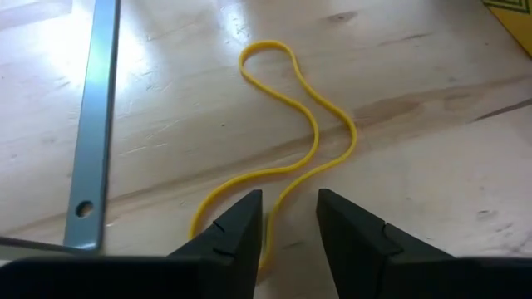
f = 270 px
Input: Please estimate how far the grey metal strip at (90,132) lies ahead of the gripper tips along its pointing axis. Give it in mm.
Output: about 29mm
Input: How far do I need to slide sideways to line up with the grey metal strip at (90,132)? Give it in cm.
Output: 9.7cm left
